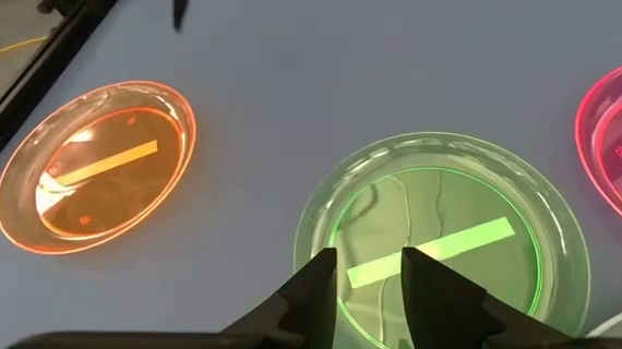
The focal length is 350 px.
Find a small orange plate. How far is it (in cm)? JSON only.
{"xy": [97, 164], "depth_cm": 28.3}
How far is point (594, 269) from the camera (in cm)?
19.1
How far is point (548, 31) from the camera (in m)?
0.28
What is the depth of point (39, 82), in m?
0.34
